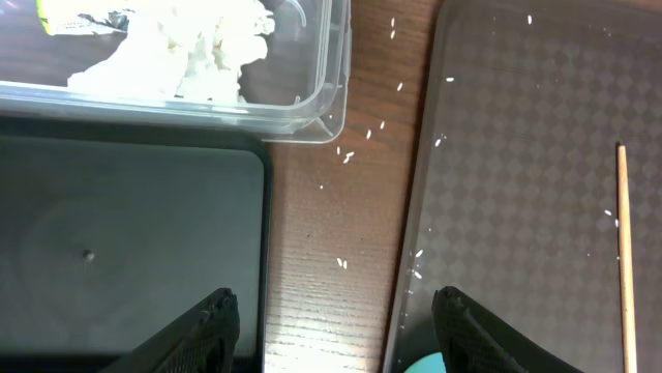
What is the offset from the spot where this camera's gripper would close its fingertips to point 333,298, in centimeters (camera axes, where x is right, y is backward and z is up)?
(0.1, -16.7, -5.4)

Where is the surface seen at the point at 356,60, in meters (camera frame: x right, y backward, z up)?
(0.018, -0.261, 0.097)

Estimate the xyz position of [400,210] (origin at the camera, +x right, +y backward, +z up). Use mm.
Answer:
(54, -266, -19)

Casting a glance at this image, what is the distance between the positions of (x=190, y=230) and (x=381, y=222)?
0.472ft

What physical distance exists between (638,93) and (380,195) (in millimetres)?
240

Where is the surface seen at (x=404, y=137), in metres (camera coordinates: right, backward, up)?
(0.057, -0.266, 0.039)

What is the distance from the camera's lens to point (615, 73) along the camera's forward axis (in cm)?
28.1

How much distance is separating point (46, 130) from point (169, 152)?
0.082 meters

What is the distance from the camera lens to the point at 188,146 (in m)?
0.244

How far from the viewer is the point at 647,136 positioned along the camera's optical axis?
285mm

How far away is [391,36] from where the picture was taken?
0.863 feet

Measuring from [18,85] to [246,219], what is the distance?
14.5 centimetres

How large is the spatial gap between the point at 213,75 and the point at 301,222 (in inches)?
4.72

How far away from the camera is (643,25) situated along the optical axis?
0.281m

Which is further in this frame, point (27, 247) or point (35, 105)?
point (27, 247)

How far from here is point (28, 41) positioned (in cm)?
23.3

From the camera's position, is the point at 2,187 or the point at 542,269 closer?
the point at 2,187

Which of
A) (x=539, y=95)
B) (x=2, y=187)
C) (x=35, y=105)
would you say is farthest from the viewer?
(x=539, y=95)

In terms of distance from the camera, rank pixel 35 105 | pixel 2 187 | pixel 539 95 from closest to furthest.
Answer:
pixel 35 105
pixel 2 187
pixel 539 95

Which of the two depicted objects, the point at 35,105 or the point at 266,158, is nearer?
the point at 35,105

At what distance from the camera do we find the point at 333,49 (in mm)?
159

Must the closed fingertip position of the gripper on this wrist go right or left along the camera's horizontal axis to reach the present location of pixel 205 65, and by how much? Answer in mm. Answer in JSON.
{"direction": "left", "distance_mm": 74}

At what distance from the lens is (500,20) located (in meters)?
0.269

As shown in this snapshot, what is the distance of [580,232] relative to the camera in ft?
0.916

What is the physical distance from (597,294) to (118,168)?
15.56 inches

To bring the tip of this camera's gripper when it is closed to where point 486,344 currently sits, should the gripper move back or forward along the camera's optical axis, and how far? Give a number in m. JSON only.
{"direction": "back", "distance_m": 0.030}

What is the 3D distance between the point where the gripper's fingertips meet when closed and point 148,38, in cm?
16.4
